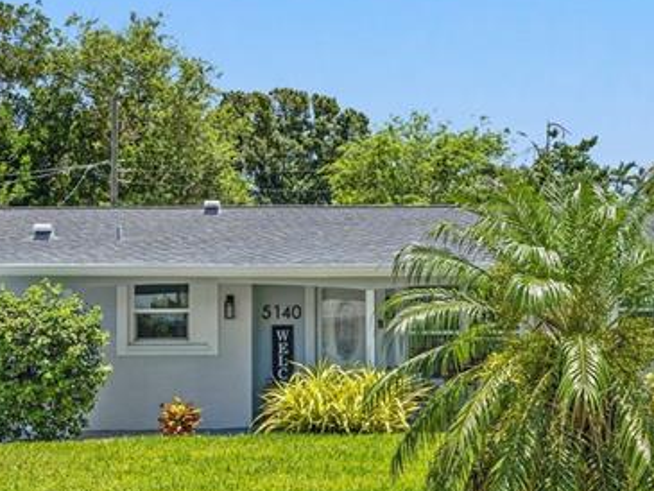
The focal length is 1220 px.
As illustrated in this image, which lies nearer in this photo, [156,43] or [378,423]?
[378,423]

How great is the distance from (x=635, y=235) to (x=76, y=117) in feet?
107

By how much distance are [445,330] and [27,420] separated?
836 centimetres

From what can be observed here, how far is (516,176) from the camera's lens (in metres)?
7.74

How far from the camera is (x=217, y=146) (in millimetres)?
39773

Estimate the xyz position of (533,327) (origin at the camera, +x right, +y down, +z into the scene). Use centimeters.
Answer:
(128, 51, 749)

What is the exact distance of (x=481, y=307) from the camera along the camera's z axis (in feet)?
25.0

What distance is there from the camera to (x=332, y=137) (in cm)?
5466

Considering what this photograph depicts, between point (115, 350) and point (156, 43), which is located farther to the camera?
point (156, 43)

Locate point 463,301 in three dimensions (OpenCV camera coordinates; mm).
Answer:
(867, 359, 7695)

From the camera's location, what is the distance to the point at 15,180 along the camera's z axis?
37.4 meters

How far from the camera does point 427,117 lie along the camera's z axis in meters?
43.5

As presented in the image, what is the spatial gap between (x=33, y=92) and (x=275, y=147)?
56.1ft

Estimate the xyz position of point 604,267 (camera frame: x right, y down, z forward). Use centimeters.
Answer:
(169, 14, 736)

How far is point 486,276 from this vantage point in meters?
7.63

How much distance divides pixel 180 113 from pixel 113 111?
350 centimetres

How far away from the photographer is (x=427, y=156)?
41222 millimetres

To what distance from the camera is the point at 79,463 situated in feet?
40.2

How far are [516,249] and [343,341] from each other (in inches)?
411

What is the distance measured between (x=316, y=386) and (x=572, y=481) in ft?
28.6
